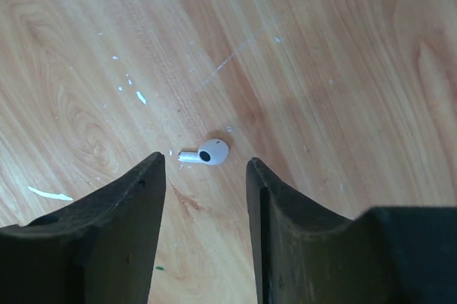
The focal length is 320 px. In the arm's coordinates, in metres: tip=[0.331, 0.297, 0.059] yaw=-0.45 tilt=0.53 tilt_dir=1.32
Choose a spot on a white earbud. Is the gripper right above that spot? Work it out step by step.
White earbud: pixel (210, 155)
Going straight down, the gripper lands at: (216, 126)
Offset right in the image ≈ -0.004 m
Offset up in the image ≈ -0.019 m
Image right, in the arm's axes = (cos(yaw), sin(yaw)) = (cos(-0.45), sin(-0.45)) = (0.900, -0.435)
Image up, in the arm's axes = (-sin(yaw), cos(yaw)) = (0.435, 0.900)
Move = offset right · image right + offset up · image up = -0.004 · (0.900, -0.435) + (-0.019) · (0.435, 0.900) = (-0.012, -0.015) m
Target = tip + move = (0.331, 0.297) + (-0.012, -0.015) = (0.319, 0.282) m
Distance to move = √((-0.012)² + (-0.015)²) = 0.019 m
Lined up (within 0.02 m)? 0.019 < 0.02, so yes
